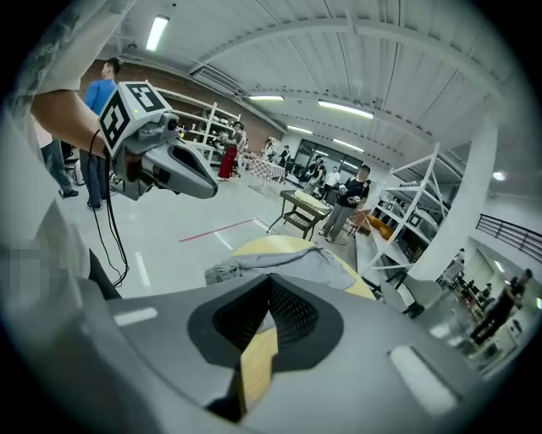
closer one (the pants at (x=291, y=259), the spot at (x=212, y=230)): the pants at (x=291, y=259)
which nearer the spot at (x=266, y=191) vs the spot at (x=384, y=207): the spot at (x=384, y=207)
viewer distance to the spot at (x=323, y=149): 16.9ft
